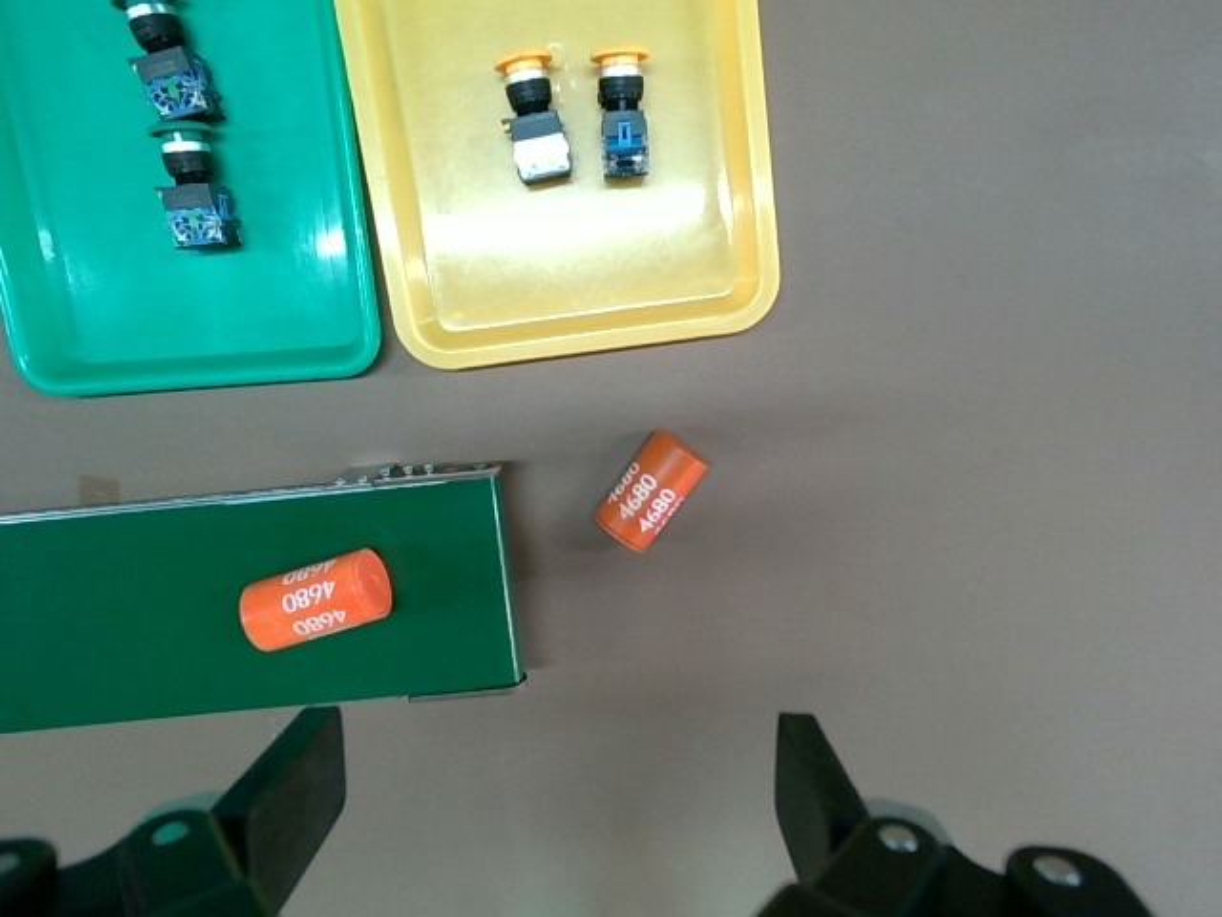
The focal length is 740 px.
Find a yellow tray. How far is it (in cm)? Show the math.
Location: (506, 272)
Edges: (368, 187), (768, 151)
Apparent span = sqrt((768 - 368)**2 + (187 - 151)**2) = 402 px
Physical span ~ 26.5 cm
Depth = focal length * physical span / apparent span = 740 * 26.5 / 402 = 48.8 cm
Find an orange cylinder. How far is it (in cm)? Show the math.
Location: (340, 593)
Edges: (244, 623), (388, 578)
Apparent span = sqrt((388 - 244)**2 + (623 - 578)**2) = 151 px
Physical span ~ 9.6 cm
Depth = focal length * physical span / apparent span = 740 * 9.6 / 151 = 47.0 cm
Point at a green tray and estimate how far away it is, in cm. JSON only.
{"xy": [111, 310], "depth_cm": 52.1}
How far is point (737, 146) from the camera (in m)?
0.497
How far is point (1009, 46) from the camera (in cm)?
50.1
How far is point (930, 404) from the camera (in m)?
0.550
